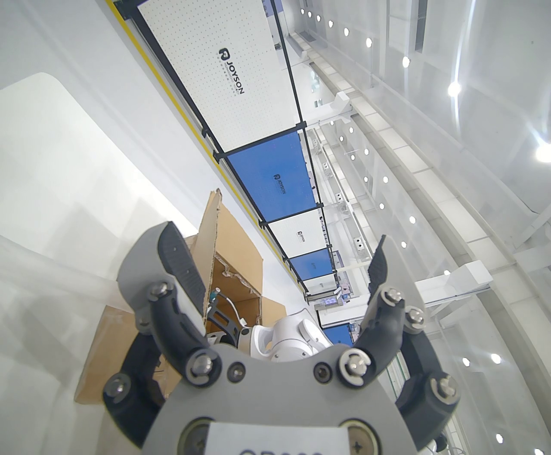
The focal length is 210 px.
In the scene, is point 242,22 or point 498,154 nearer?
point 242,22

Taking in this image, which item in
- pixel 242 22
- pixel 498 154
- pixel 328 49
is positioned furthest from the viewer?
pixel 328 49

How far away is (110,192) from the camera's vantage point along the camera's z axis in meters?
0.392

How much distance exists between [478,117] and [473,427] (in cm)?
1022.0

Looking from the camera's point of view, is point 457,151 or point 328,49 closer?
point 457,151

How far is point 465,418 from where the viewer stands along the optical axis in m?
6.232

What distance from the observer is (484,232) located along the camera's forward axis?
618.8cm

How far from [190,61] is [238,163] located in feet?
3.763

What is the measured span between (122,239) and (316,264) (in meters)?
4.792

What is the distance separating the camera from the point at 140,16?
1.460 metres

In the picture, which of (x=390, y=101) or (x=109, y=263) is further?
(x=390, y=101)

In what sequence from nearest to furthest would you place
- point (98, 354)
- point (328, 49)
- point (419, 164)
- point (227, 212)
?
1. point (98, 354)
2. point (227, 212)
3. point (419, 164)
4. point (328, 49)

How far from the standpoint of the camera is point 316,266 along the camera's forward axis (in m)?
4.991

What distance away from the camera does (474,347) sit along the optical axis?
6.380m

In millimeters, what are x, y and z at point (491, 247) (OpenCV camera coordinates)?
(6536, 624, 5963)

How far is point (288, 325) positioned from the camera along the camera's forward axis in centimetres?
37.6

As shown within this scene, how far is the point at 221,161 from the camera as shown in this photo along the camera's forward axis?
103.87 inches

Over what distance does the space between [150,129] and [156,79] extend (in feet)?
1.965

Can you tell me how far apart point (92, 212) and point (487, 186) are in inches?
344.31

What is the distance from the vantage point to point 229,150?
2.511 m

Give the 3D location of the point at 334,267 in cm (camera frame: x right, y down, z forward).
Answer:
(134.3, 101.1, 517.2)

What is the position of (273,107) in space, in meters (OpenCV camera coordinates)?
(-0.076, -1.287, 2.182)

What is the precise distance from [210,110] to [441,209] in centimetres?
777.0
